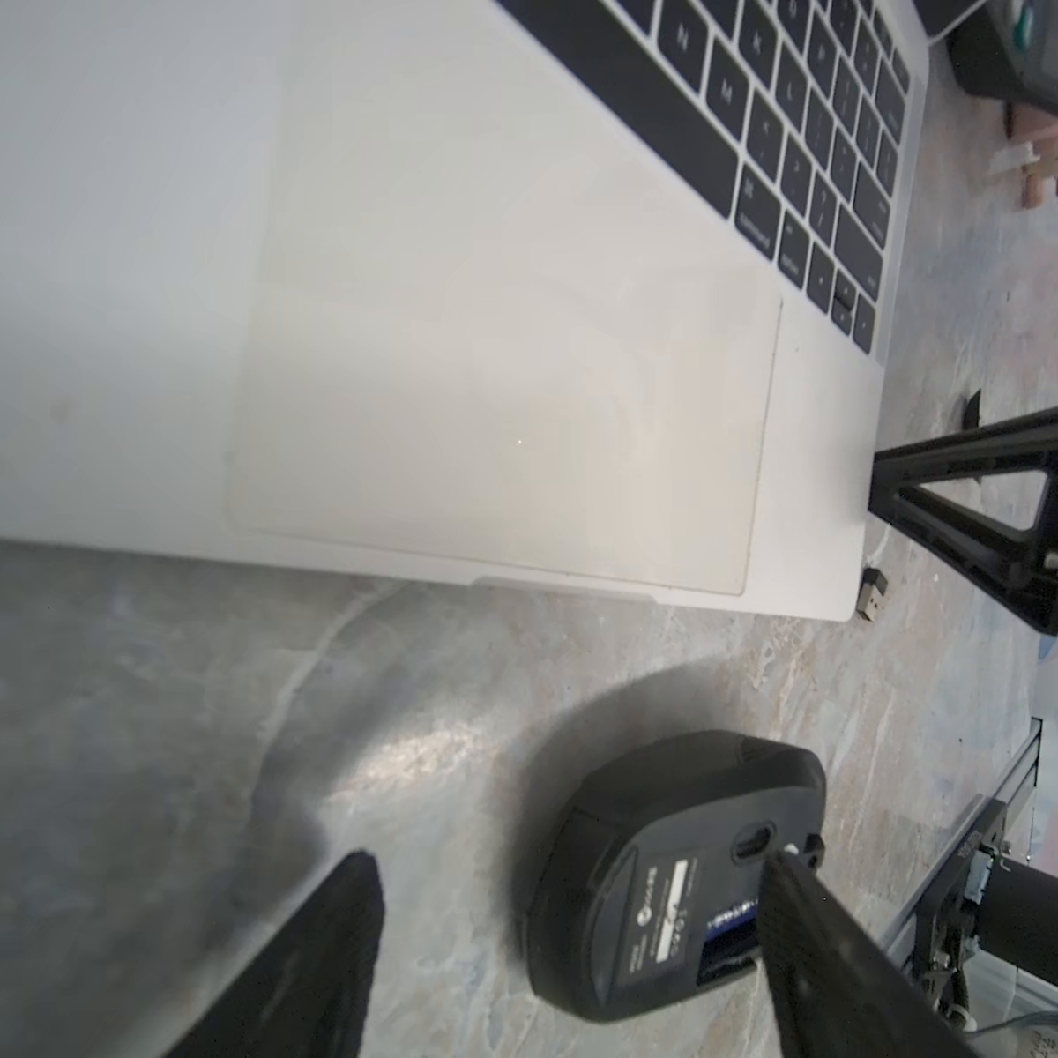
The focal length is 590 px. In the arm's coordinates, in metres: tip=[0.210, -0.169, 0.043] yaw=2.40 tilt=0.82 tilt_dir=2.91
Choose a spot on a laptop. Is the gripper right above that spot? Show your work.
Laptop: pixel (401, 288)
Going straight down, the gripper lands at: (464, 794)
Offset right in the image ≈ -0.013 m
Offset up in the image ≈ 0.088 m
Image right, in the arm's axes = (cos(yaw), sin(yaw)) = (cos(2.40), sin(2.40)) = (-0.737, 0.675)
Image up, in the arm's axes = (-sin(yaw), cos(yaw)) = (-0.675, -0.737)
Move = offset right × image right + offset up × image up = -0.013 × (-0.737, 0.675) + 0.088 × (-0.675, -0.737) = (-0.050, -0.074) m
New position = tip + move = (0.210, -0.169) + (-0.050, -0.074) = (0.160, -0.243) m
Length of the move = √((-0.050)² + (-0.074)²) = 0.089 m
Lined up (within 0.02 m)? 0.089 ≥ 0.02, so no
